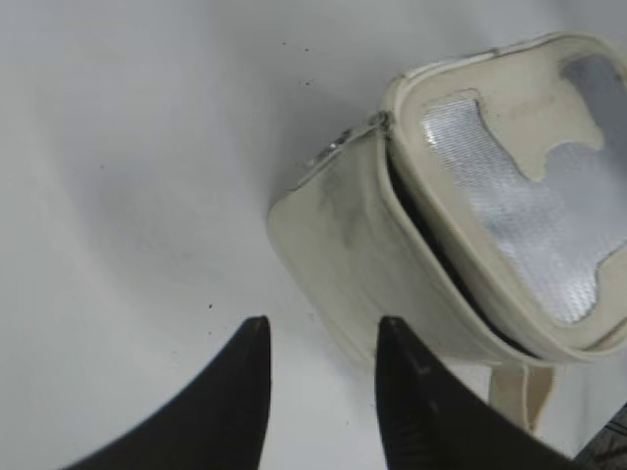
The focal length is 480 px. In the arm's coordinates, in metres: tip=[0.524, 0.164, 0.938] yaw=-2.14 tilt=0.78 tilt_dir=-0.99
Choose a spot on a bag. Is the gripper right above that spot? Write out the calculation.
Bag: at (464, 214)
Where the gripper would land: (205, 372)
Error right in the picture: about 0.075 m
Error up in the picture: about 0.060 m
Picture right, in the arm's axes = (cos(yaw), sin(yaw)) = (cos(-2.14), sin(-2.14)) = (-0.539, -0.842)
Picture up, in the arm's axes = (-sin(yaw), cos(yaw)) = (0.842, -0.539)
Move = error right * picture right + error up * picture up = 0.075 * (-0.539, -0.842) + 0.060 * (0.842, -0.539) = (0.010, -0.095) m
Goal = tip + move = (0.524, 0.164) + (0.010, -0.095) = (0.534, 0.069) m
Distance to move = sqrt(0.010^2 + (-0.095)^2) = 0.096 m
Lined up (within 0.02 m)? 0.096 >= 0.02, so no
